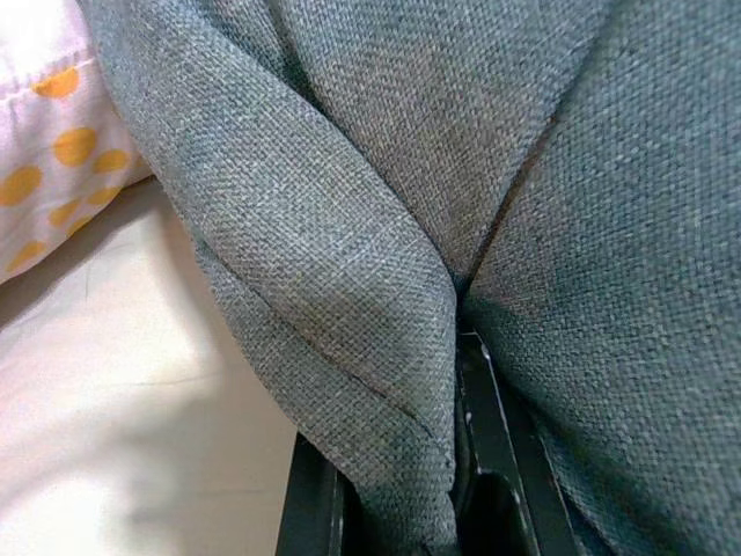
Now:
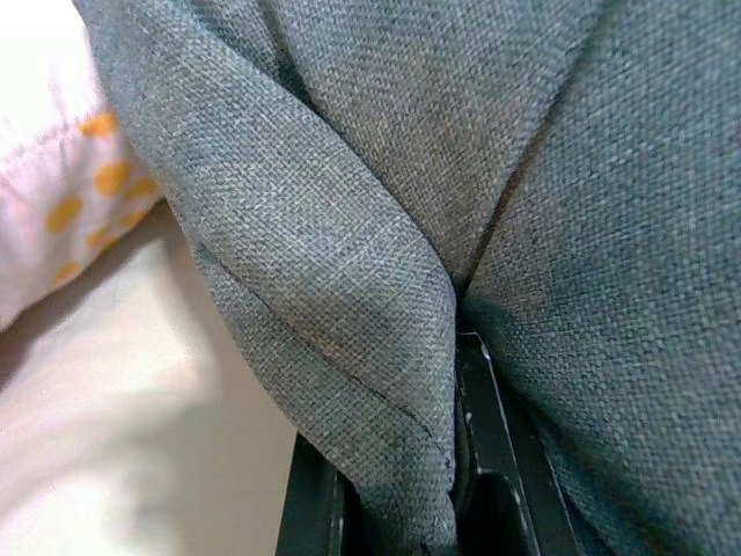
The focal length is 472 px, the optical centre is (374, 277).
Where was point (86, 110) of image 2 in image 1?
[40, 68]
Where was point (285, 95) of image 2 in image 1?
moved
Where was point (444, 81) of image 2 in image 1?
moved
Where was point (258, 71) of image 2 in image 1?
moved
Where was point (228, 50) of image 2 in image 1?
moved
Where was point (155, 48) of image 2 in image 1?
moved
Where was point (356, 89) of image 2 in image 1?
moved
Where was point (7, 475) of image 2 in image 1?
out of view
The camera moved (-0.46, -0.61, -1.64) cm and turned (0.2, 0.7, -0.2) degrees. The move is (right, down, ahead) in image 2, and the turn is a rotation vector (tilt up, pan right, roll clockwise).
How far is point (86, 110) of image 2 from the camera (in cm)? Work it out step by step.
Match in image 1: (40, 68)
Lens distortion: small
Corrected for the turn = (40, 68) rotated by (-0.2, -0.7, 0.2) degrees = (33, 67)
Shift in x = 33 - 86 = -53 px
Pixels from centre = 33 - 374 = -341 px
Depth = (focal length * move right - pixels from centre * move ahead) / shift = (472 * (-0.46) - (-341) * (-1.64)) / (-53) = (-217.12 - 559.24) / (-53) = -776.36 / (-53) = 14.6 cm
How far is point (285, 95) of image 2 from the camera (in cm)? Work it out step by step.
Match in image 1: it moved, so can't triangulate
Estimated depth ≈ 6.7 cm
